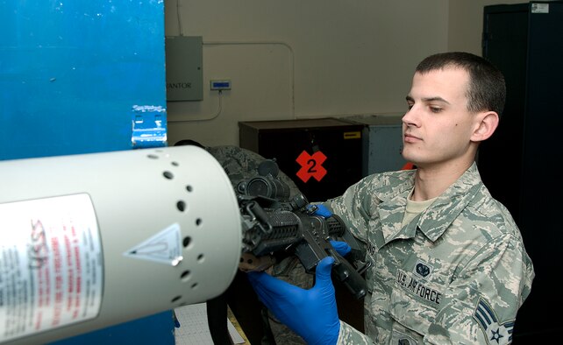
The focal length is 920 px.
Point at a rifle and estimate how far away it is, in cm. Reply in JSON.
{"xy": [295, 228], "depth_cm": 193.8}
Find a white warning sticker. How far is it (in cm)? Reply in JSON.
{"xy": [160, 247], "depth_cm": 160.9}
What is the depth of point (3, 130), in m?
1.810
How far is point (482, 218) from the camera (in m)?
2.220
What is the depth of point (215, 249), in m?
1.647
